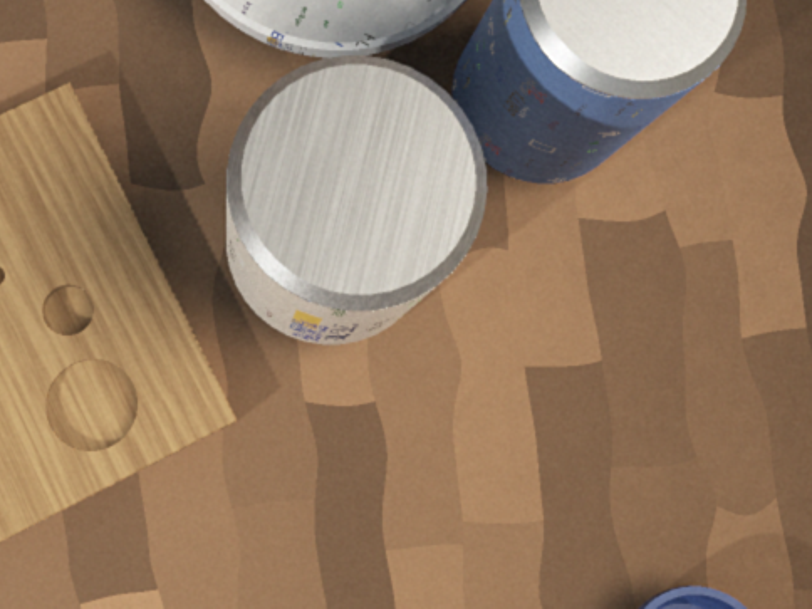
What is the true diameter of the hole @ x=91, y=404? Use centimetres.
3.1cm
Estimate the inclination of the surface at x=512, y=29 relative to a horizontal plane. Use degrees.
90 degrees
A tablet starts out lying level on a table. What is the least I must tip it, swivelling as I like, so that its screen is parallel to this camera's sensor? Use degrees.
10 degrees
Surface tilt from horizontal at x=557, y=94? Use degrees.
90 degrees
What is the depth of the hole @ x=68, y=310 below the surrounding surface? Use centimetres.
0.6cm
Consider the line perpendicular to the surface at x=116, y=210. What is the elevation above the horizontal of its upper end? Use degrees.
90 degrees
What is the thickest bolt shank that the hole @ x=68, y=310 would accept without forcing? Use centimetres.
1.8cm
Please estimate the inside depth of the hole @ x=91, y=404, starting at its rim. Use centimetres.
0.4cm
